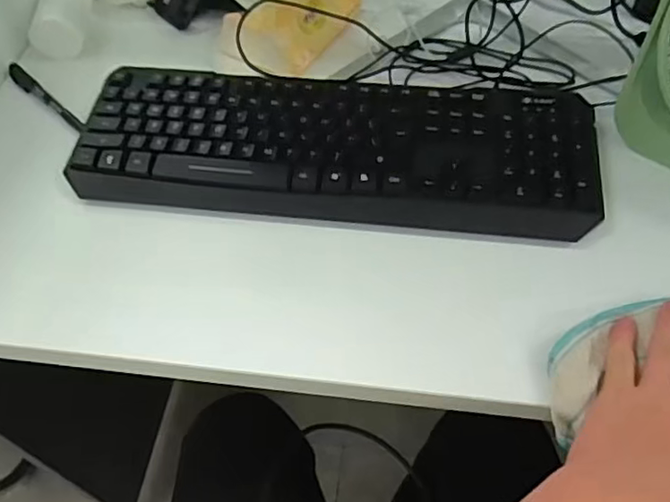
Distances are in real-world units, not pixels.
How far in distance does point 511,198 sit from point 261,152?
0.204m

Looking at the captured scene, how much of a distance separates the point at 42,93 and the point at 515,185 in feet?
1.453

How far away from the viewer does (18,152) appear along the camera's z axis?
0.524 m

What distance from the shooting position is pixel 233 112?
518 millimetres

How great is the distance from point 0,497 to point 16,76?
815 millimetres

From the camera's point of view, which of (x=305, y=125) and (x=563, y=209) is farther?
(x=305, y=125)

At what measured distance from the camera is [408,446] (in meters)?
0.872

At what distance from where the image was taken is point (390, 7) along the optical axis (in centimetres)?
63.3

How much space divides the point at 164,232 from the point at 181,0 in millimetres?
283

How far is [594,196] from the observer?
18.31 inches

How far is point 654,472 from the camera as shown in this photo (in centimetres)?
32.3

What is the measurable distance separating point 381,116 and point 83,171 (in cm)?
25.4

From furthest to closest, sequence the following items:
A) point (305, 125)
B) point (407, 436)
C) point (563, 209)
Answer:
point (407, 436), point (305, 125), point (563, 209)

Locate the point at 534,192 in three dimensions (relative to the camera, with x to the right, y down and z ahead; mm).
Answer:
(155, -45, 465)

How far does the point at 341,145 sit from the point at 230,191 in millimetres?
99

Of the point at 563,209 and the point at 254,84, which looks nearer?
the point at 563,209

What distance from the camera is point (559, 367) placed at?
0.391 metres

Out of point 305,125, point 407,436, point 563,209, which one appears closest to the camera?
point 563,209

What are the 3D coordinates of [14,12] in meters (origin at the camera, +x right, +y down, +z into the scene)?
(-0.321, -0.239, 0.598)

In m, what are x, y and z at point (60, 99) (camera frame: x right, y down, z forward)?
(-0.258, -0.142, 0.559)

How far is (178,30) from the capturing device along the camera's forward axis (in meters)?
0.636

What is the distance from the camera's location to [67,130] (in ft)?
1.769
